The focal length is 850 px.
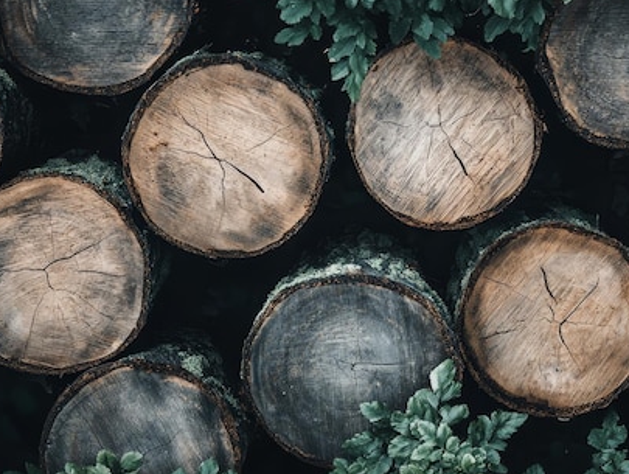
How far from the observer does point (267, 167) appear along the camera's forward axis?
8.25 ft

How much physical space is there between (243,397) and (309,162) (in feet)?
2.51

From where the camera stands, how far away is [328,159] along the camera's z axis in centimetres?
252

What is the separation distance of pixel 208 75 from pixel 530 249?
3.59 ft

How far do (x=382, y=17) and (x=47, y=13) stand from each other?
1045mm

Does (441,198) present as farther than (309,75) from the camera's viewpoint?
No

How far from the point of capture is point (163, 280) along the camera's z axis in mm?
2923

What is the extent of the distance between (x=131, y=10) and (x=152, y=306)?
102 centimetres

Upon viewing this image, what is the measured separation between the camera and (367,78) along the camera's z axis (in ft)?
8.22

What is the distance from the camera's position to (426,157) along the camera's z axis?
2477 millimetres

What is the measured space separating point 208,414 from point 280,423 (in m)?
0.22

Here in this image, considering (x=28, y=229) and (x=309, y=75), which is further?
(x=309, y=75)

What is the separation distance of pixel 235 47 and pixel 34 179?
2.92ft

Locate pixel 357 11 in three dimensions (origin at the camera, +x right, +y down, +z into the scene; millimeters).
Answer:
(127, -659, 2448)

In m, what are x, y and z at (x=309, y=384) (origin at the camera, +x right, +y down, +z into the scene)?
(-0.01, 0.45, 2.59)

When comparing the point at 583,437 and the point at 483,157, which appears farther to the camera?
the point at 583,437

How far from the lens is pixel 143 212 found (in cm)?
259

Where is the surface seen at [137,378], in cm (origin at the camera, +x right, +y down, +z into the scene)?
(-54, 43, 265)

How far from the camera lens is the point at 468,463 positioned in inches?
94.6

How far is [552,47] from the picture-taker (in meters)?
2.45

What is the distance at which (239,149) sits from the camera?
2509 millimetres
